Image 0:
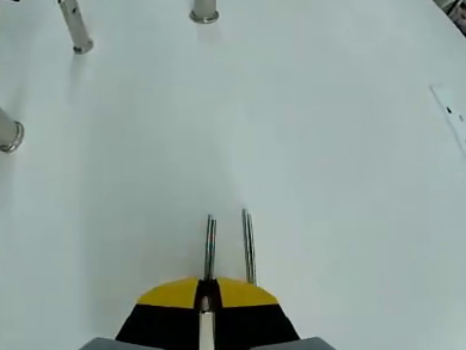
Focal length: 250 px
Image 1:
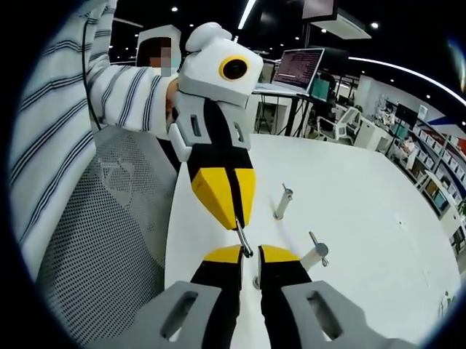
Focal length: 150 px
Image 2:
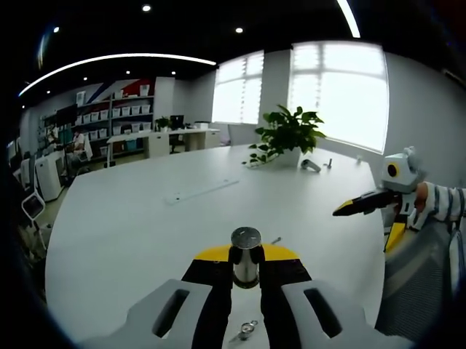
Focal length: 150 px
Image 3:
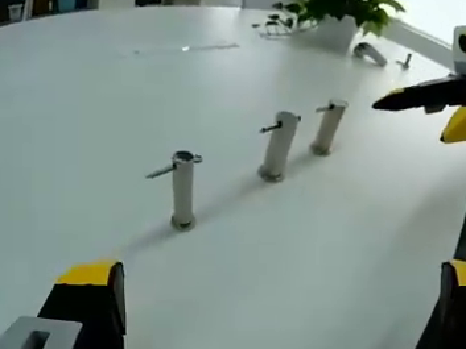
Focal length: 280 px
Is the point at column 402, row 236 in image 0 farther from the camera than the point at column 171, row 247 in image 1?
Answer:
No
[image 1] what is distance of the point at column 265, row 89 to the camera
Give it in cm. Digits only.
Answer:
50.1
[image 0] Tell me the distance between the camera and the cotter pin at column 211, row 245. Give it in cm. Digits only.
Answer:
12.7
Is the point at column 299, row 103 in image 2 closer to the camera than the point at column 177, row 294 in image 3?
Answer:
No
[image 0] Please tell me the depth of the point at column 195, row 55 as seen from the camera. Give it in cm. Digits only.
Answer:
17.6
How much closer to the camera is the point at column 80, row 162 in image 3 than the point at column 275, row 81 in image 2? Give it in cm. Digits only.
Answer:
216.1
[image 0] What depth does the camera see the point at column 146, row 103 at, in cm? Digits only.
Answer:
15.3
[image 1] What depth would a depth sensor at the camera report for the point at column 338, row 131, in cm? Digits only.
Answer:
176.2
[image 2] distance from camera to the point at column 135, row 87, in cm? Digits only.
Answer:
332.1
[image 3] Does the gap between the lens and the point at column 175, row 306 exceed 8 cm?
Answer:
Yes
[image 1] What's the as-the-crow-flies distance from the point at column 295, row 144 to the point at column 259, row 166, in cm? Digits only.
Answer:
22.6
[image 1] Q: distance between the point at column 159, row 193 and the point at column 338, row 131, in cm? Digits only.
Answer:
219.8
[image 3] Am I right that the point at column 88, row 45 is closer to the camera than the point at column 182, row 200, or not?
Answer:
No
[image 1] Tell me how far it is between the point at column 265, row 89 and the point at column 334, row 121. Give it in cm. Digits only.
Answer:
178.9
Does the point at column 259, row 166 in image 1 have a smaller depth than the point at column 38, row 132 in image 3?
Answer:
No
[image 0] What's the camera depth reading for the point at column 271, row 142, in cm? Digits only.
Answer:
15.7
